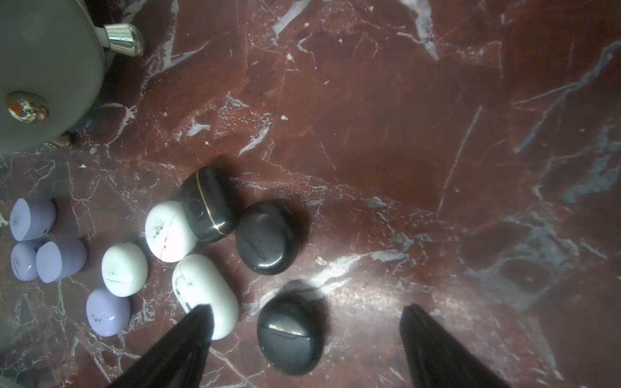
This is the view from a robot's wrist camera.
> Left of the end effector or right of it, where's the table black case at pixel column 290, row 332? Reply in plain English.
Relative to the gripper, the table black case at pixel column 290, row 332 is on the left.
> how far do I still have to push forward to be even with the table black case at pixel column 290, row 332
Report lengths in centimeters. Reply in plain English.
In the gripper's forward direction, the gap from the tips to the table black case at pixel column 290, row 332 measures 2.8 centimeters.
